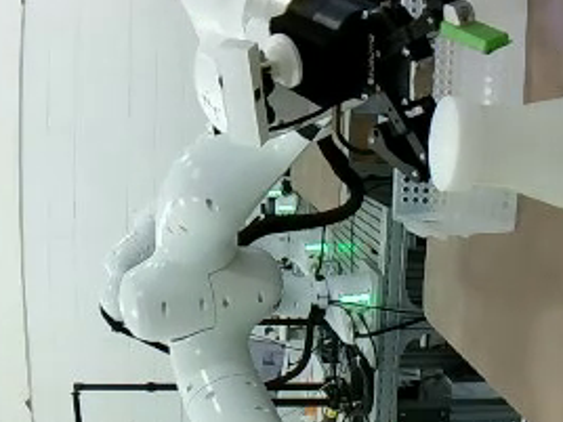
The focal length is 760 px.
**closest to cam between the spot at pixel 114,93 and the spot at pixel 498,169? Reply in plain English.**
The spot at pixel 498,169, it seems.

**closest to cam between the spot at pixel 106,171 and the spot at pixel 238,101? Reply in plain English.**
The spot at pixel 238,101, it seems.

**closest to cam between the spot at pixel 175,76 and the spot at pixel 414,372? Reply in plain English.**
The spot at pixel 414,372, it seems.

